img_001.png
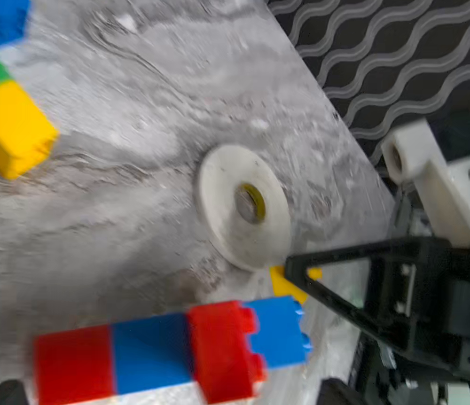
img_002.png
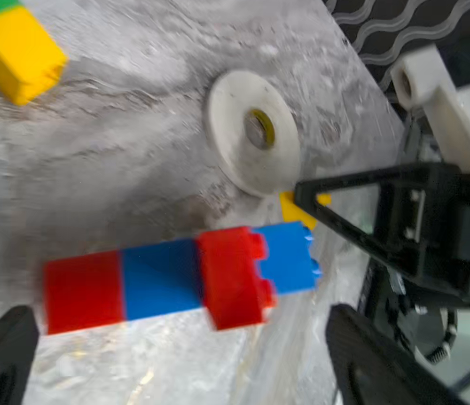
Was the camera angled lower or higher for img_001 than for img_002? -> higher
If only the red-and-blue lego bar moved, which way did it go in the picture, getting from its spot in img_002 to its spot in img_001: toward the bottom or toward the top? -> toward the bottom
